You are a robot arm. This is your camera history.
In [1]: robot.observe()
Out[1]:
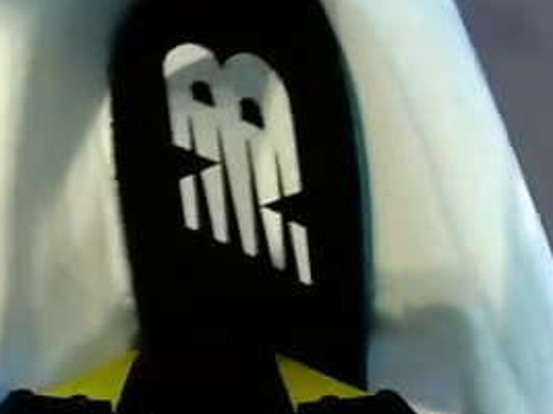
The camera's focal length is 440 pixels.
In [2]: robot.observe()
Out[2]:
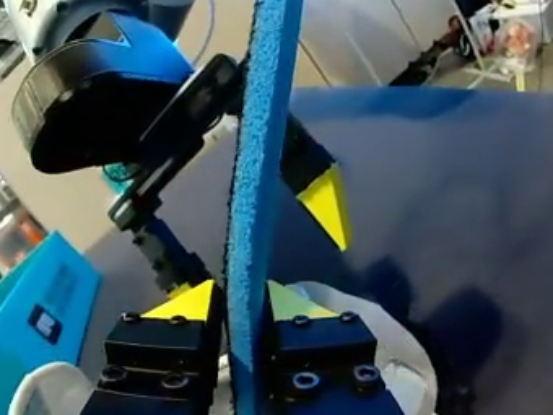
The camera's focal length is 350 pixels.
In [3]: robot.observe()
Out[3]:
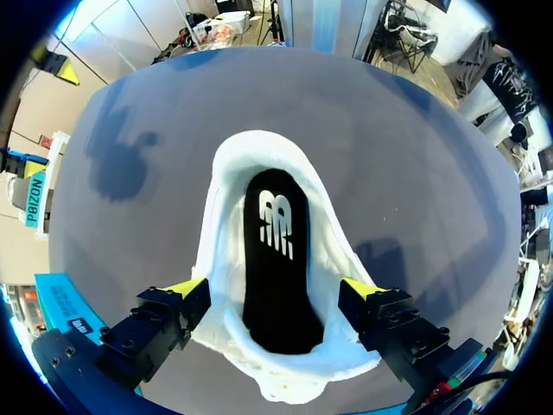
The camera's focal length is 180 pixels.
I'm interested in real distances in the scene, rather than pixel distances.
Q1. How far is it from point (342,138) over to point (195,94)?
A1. I get 24.8 cm.

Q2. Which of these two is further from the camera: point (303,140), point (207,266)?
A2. That would be point (303,140).

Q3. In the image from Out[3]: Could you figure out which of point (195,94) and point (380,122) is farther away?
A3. Probably point (195,94).

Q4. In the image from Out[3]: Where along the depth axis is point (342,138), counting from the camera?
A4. That's 21.1 cm.

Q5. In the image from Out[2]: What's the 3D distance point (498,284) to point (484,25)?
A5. I get 233.4 cm.

